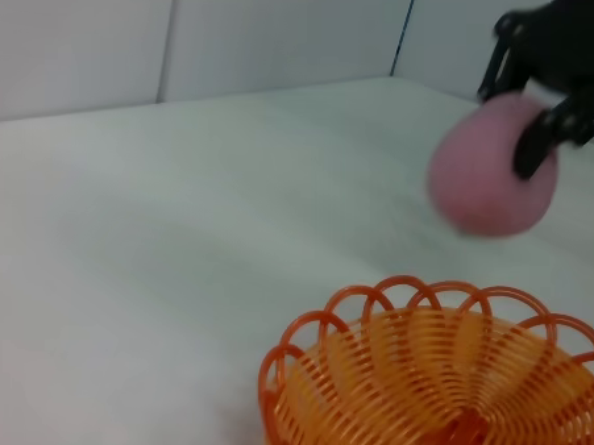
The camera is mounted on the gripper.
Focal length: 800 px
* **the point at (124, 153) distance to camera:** 21 in
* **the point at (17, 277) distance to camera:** 14 in
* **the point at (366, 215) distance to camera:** 21 in
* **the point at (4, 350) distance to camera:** 12 in
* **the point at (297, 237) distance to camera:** 18 in
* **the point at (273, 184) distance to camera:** 21 in
